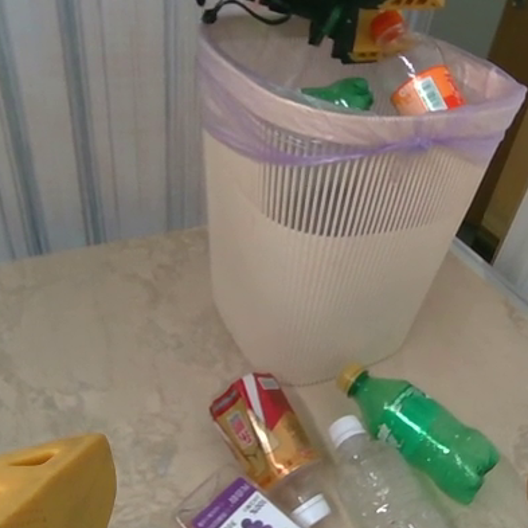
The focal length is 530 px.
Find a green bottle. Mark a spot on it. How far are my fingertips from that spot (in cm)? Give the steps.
Where the fingertips would meet: at (321, 459), depth ≈ 9.4 cm
Green bottle: at (422, 429), depth ≈ 46.8 cm
Forward = object depth - fingertip depth = 46.8 - 9.4 = 37.4 cm
Right of the fingertips ≈ 9.2 cm
Down from the fingertips ≈ 10.9 cm
Distance = sqrt(forward^2 + right^2 + down^2) = sqrt(37.4^2 + 9.2^2 + 10.9^2) = 40.0 cm
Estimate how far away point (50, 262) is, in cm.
63.8
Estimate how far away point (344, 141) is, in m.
0.36
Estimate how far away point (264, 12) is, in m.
0.49
